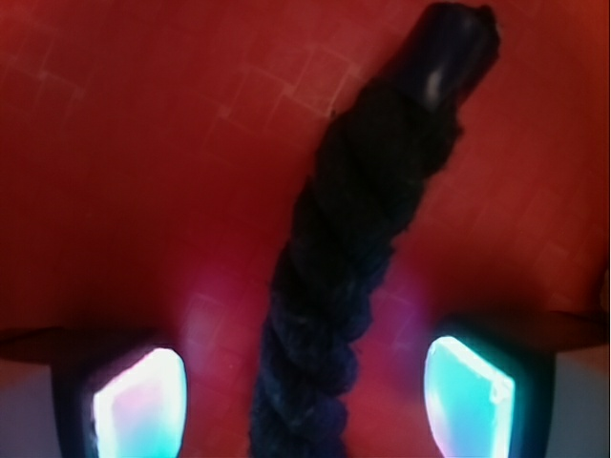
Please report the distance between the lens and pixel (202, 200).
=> The camera is 6.2 cm from pixel (202, 200).
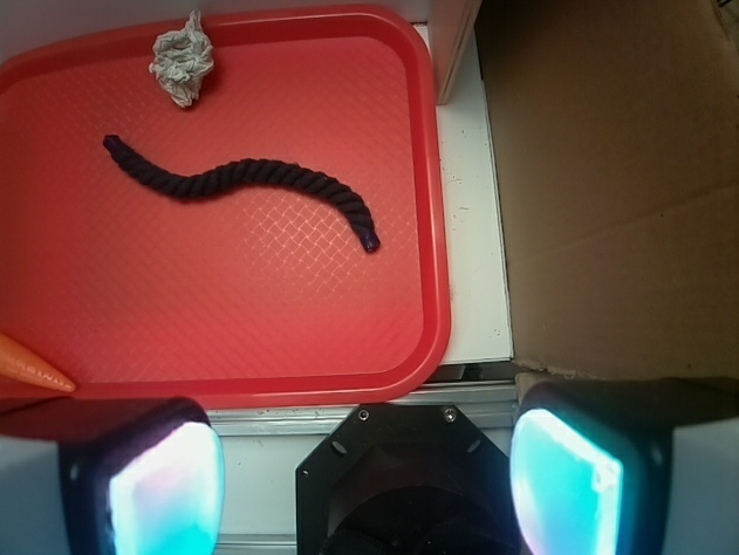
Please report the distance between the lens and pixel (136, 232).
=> The camera is 29.0 cm from pixel (136, 232).
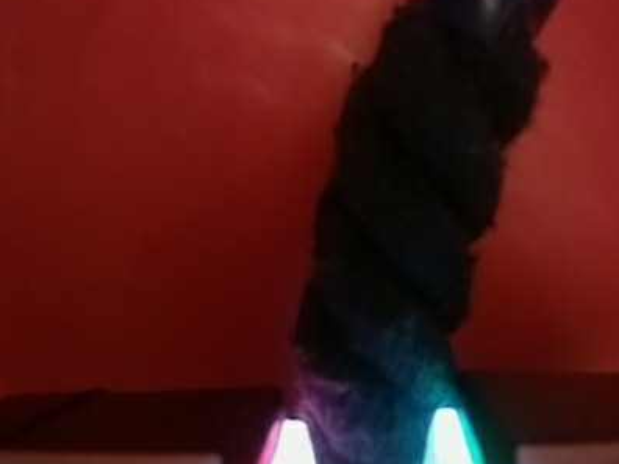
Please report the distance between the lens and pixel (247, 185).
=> The camera is 8.0 cm from pixel (247, 185).
